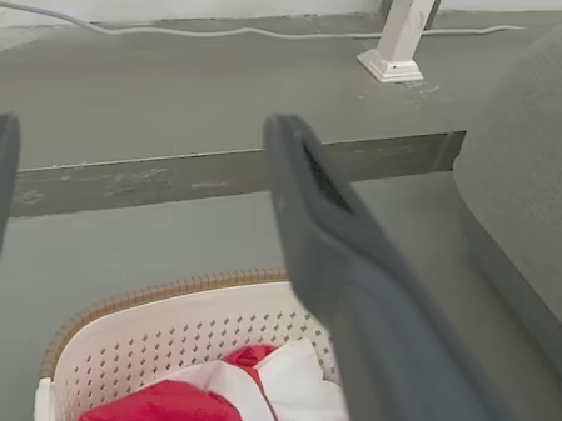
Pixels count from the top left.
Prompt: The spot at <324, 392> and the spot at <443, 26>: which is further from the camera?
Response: the spot at <443, 26>

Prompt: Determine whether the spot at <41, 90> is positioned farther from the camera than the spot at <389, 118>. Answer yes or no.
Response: no

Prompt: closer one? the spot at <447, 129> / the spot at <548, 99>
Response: the spot at <548, 99>

